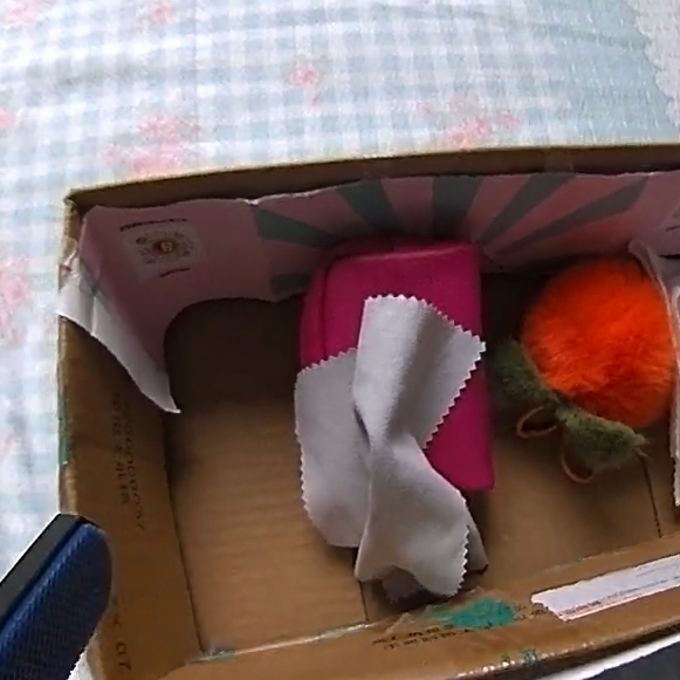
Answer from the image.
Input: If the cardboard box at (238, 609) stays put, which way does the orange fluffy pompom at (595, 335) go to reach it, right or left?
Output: left
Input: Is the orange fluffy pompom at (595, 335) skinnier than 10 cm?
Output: yes
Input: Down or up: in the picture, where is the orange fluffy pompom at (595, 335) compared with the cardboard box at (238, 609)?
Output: up
